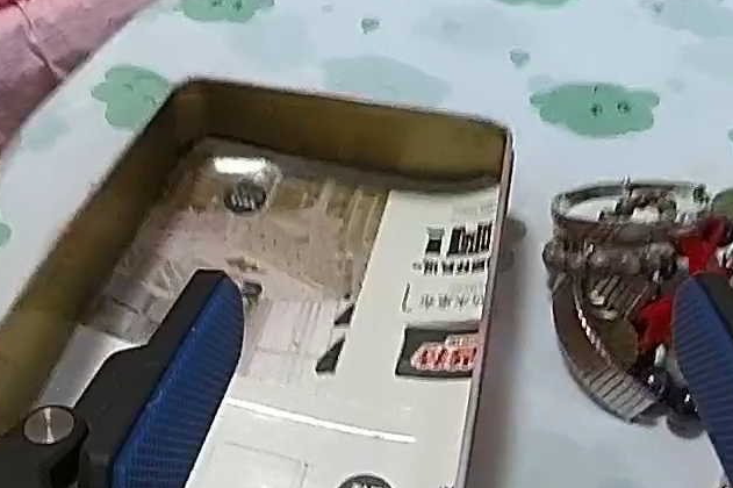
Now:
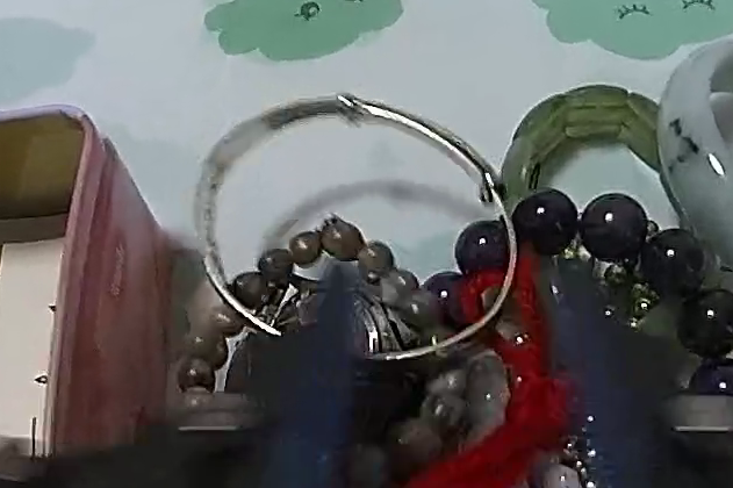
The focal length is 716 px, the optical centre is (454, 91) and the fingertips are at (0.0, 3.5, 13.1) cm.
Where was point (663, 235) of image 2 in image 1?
out of view
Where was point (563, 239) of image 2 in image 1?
[727, 240]
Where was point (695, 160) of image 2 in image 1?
out of view
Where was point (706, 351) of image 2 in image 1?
out of view
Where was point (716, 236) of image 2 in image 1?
out of view
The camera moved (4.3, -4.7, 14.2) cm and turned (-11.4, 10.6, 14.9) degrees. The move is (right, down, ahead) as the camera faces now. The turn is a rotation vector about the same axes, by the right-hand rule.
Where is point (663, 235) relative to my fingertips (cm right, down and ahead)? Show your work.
In image 1: out of view, so can't triangulate
Estimated depth ≈ 13.5 cm
Right of the camera ≈ 4.1 cm
Down from the camera ≈ 2.8 cm
Offset = (right, down, depth) - fingertips = (4.1, 2.8, 13.5) - (0.0, 3.5, 13.1) = (4.1, -0.7, 0.4) cm
Between the fingers? maybe
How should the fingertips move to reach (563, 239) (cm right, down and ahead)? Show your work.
In image 1: (727, 240)
Lens distortion: large, but it mostly cancels out here
Corrected for the turn = (727, 240) rotated by (11.4, -10.6, -14.9) degrees = (591, 39)
Parallax in y = 39 - 239 = -200 px
Pixels from centre = 39 - 91 = -52 px
Depth = (focal length * move down - pixels from centre * move ahead) / parallax = (716 * (-4.7) - (-52) * 14.2) / (-200) = (-3365.2 - (-738.4)) / (-200) = -2626.8 / (-200) = 13.1 cm
Right of the camera = (x - centre x) * depth / focal length = (563 - 454) * 13.1 / 716 = 2.0 cm
Down from the camera = (y - centre y) * depth / focal length = (239 - 91) * 13.1 / 716 = 2.7 cm
Offset = (right, down, depth) - fingertips = (2.0, 2.7, 13.1) - (0.0, 3.5, 13.1) = (2.0, -0.8, 0.0) cm
Between the fingers? maybe
